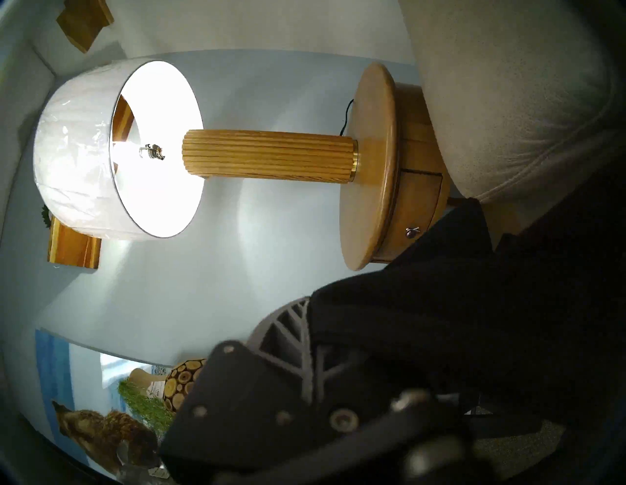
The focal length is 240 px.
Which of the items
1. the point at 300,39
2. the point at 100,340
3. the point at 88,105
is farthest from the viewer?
the point at 300,39

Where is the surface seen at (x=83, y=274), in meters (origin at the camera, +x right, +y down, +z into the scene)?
(-0.969, 0.160, 0.860)

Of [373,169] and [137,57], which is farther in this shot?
[137,57]

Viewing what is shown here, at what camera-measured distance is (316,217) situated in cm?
94.1

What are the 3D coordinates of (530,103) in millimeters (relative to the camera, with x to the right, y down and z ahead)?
(129, -78, 109)

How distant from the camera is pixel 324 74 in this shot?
1096mm

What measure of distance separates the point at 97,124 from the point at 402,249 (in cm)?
64.1

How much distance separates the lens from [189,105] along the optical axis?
0.69 m

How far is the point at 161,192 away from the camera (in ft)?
2.45

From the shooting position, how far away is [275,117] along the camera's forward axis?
104.3cm

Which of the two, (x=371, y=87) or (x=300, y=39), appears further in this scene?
(x=300, y=39)

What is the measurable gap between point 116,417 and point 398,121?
131.3 cm

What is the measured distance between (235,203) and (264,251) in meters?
0.23

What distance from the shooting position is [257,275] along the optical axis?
2.920 feet

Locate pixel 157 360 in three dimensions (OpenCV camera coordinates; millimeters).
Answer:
(-580, 468, 817)

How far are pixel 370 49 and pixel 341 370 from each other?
4.779 ft

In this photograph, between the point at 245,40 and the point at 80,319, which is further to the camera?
the point at 245,40

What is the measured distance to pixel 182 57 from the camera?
1099 millimetres

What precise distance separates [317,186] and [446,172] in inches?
24.32

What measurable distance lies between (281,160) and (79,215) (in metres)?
0.48

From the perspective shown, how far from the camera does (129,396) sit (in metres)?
0.59

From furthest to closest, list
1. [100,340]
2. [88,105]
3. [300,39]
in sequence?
1. [300,39]
2. [100,340]
3. [88,105]

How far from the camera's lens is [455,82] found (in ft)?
0.55
